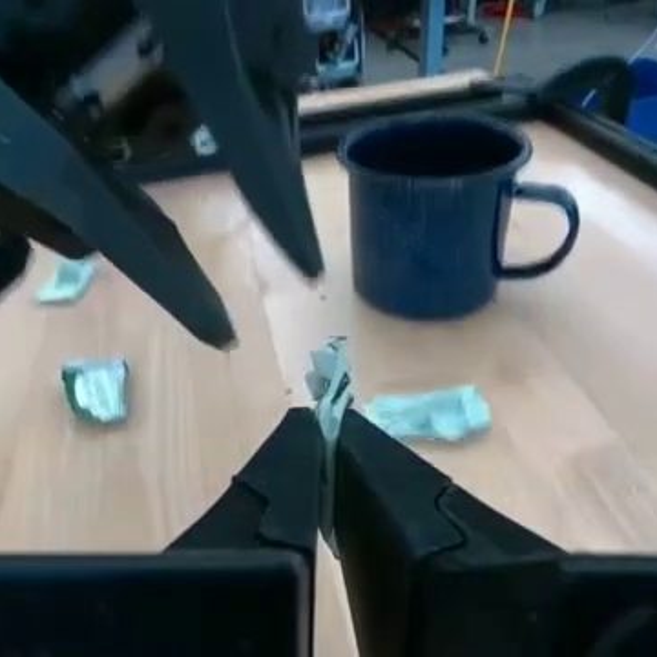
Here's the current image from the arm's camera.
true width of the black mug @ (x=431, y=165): 4.5in
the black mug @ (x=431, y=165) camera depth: 14.5in
